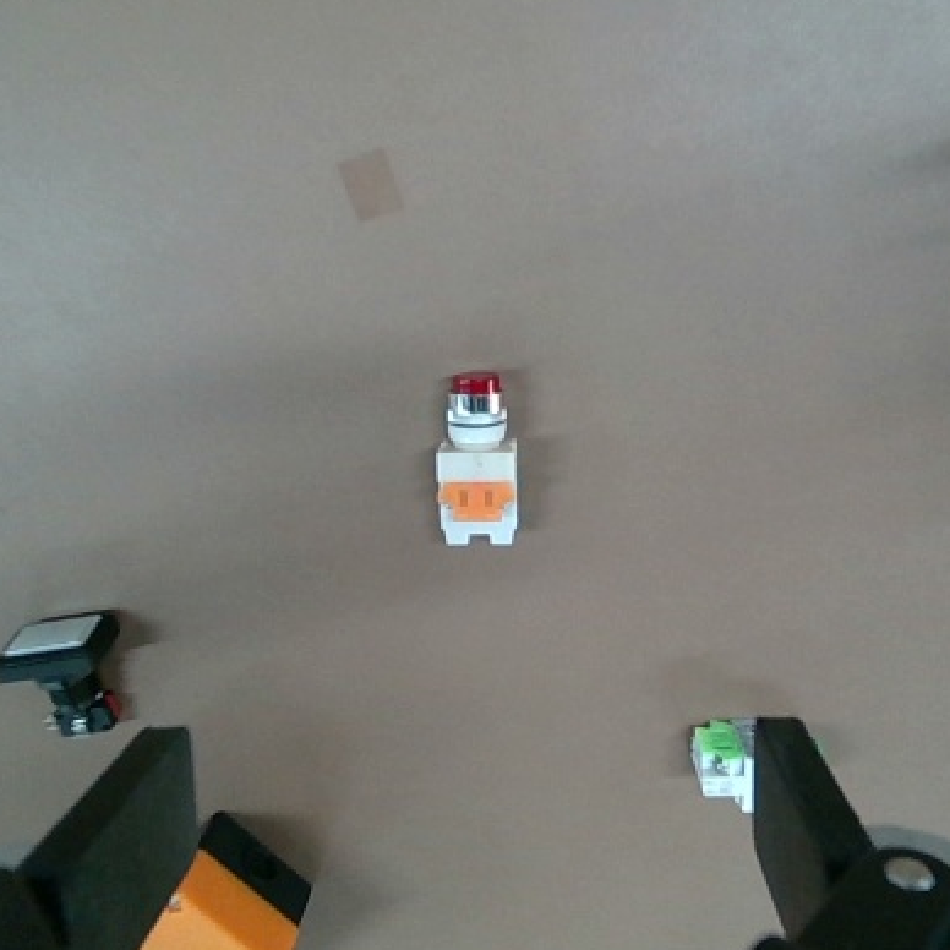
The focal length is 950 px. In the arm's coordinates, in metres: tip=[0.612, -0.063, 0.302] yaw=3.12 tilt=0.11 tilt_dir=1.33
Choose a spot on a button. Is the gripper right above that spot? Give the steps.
Button: pixel (476, 468)
Spot straight below the gripper: (533, 387)
Gap right in the picture ~ -0.026 m
Gap up in the picture ~ -0.033 m
Picture right, in the arm's axes = (cos(yaw), sin(yaw)) = (cos(3.12), sin(3.12)) = (-1.000, 0.022)
Picture up, in the arm's axes = (-sin(yaw), cos(yaw)) = (-0.022, -1.000)
Move = gap right * picture right + gap up * picture up = -0.026 * (-1.000, 0.022) + (-0.033) * (-0.022, -1.000) = (0.027, 0.032) m
New position = tip + move = (0.612, -0.063) + (0.027, 0.032) = (0.639, -0.031) m
Distance to move = sqrt(0.027**2 + 0.032**2) = 0.042 m
Lined up (within 0.02 m)? 0.042 >= 0.02, so no
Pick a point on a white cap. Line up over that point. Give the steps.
White cap: pixel (59, 659)
Spot straight below the gripper: (533, 387)
Gap right in the picture ~ -0.235 m
Gap up in the picture ~ -0.126 m
Picture right, in the arm's axes = (cos(yaw), sin(yaw)) = (cos(3.12), sin(3.12)) = (-1.000, 0.022)
Picture up, in the arm's axes = (-sin(yaw), cos(yaw)) = (-0.022, -1.000)
Move = gap right * picture right + gap up * picture up = -0.235 * (-1.000, 0.022) + (-0.126) * (-0.022, -1.000) = (0.238, 0.121) m
New position = tip + move = (0.612, -0.063) + (0.238, 0.121) = (0.850, 0.058) m
Distance to move = sqrt(0.238**2 + 0.121**2) = 0.267 m
Lined up before moving (within 0.02 m)? 0.267 >= 0.02, so no
